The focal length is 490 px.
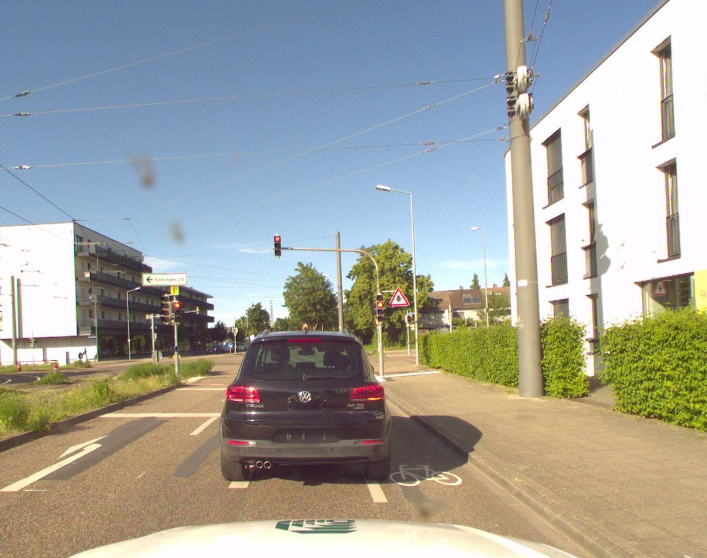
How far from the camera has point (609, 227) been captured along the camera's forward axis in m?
15.0

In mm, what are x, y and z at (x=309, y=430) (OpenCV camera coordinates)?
(-471, 1526, 4782)

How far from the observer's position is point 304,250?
19946 mm

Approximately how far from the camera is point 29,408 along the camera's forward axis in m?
7.51

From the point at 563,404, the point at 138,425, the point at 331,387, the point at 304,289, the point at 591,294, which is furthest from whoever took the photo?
the point at 304,289

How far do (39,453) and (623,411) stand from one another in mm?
9191

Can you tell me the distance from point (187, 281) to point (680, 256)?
52.5 ft

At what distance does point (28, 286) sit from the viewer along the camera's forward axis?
53810 millimetres

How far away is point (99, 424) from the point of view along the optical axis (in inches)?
334

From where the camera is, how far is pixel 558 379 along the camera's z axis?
35.4ft

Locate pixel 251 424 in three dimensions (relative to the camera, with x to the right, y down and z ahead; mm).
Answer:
(-1029, 1411, 4590)

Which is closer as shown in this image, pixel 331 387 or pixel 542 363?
pixel 331 387

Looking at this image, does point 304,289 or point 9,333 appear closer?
point 9,333

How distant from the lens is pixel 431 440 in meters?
7.30

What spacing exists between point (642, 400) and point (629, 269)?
22.0 feet

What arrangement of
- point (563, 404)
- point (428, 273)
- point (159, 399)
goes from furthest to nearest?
point (428, 273), point (159, 399), point (563, 404)

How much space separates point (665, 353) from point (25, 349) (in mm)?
65182

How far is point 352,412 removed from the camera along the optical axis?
4785 mm

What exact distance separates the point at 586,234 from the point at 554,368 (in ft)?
22.6

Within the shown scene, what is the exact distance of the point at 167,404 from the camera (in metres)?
11.1

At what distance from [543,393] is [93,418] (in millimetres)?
9536

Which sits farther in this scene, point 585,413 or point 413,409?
point 413,409

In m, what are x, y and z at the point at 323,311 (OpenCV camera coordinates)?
(-4.65, 4.63, 67.59)
